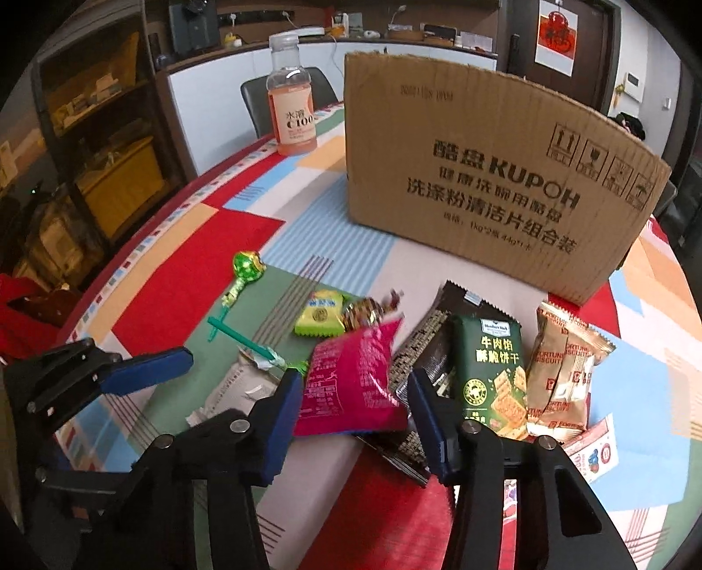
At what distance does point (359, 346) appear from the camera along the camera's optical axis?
0.128m

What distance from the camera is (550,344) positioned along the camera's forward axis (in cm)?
13.2

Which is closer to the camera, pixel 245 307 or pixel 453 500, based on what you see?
pixel 453 500

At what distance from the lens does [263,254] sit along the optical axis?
0.226 metres

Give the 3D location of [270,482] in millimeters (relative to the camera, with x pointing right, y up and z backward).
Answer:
(-24, -51, -62)

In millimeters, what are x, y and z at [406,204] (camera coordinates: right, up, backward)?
(40, 75, -197)

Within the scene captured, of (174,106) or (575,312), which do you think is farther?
(174,106)

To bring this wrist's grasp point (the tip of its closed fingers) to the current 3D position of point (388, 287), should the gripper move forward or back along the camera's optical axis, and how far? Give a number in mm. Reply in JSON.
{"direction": "forward", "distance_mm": 70}

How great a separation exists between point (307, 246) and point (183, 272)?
0.404ft

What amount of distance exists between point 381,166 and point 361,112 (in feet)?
0.144

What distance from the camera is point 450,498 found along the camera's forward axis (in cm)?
11.3

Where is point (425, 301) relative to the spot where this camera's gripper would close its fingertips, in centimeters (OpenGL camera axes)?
(5.0, 3.7, -6.2)

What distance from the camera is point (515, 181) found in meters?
0.137

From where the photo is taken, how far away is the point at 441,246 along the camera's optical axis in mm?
212

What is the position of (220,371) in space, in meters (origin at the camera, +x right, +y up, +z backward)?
(-0.091, -0.046, -0.162)

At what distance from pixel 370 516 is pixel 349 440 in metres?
0.047

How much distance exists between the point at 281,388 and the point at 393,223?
0.167 metres

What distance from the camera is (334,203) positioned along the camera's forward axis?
0.875ft

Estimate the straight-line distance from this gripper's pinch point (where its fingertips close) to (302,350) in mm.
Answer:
55

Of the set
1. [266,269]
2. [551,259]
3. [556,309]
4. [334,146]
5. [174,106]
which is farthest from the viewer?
[174,106]

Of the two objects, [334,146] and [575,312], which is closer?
[575,312]

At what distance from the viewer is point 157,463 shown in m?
0.052

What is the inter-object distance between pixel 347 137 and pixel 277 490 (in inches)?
9.22

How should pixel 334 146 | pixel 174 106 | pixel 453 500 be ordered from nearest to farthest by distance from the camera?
1. pixel 453 500
2. pixel 334 146
3. pixel 174 106

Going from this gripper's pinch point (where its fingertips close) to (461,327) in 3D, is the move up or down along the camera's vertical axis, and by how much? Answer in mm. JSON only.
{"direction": "up", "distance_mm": 22}

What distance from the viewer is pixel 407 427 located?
12.6cm

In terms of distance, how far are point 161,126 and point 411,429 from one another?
3.761ft
